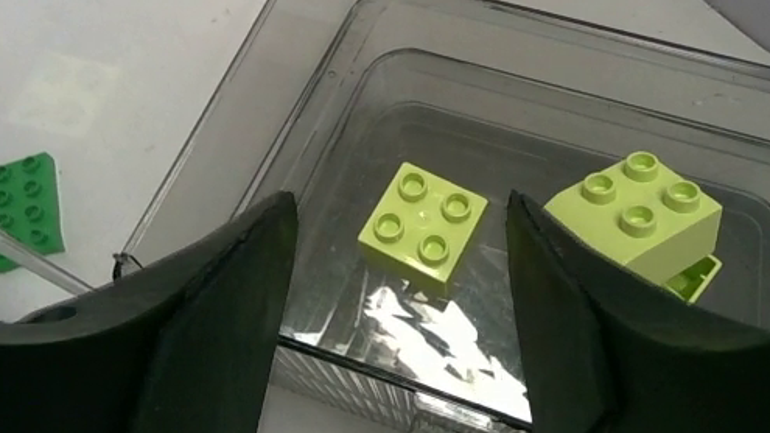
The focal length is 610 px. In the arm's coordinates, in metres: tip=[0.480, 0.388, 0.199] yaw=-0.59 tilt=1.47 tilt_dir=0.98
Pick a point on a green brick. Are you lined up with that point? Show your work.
Green brick: pixel (638, 212)
Spot straight below the gripper: (406, 277)
Error right in the picture ≈ 0.068 m
Error up in the picture ≈ 0.010 m
Picture right, in the arm's axes = (cos(yaw), sin(yaw)) = (cos(-0.59), sin(-0.59)) = (0.831, -0.556)
Picture up, in the arm's axes = (-sin(yaw), cos(yaw)) = (0.556, 0.831)
Move = error right * picture right + error up * picture up = 0.068 * (0.831, -0.556) + 0.010 * (0.556, 0.831) = (0.062, -0.029) m
Goal = tip + move = (0.480, 0.388) + (0.062, -0.029) = (0.542, 0.359) m
Distance to move = sqrt(0.062^2 + (-0.029)^2) = 0.068 m
Lined up (within 0.02 m)? 0.068 >= 0.02, so no
